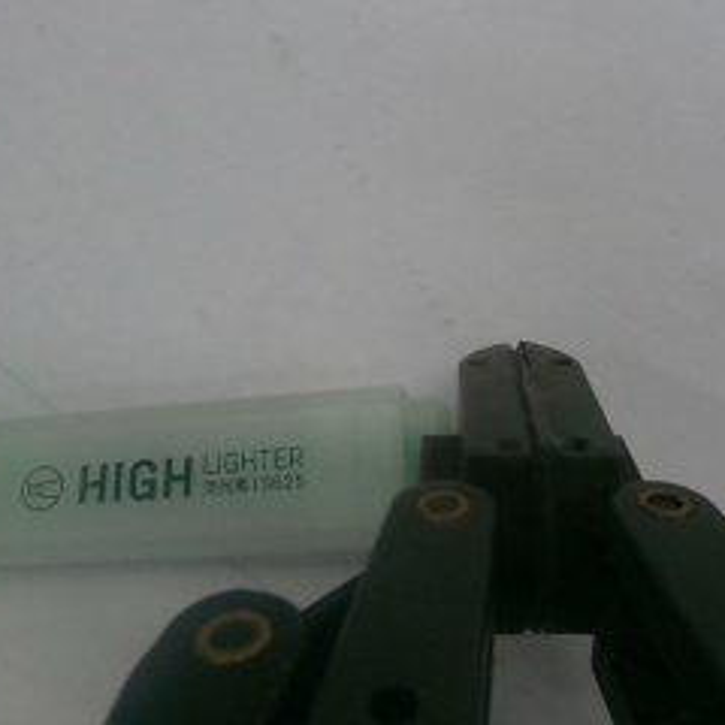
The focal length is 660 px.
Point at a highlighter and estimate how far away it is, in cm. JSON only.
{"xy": [261, 475], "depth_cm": 10.3}
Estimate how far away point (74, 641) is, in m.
0.113
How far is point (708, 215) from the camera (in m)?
0.129
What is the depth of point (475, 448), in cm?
7.6
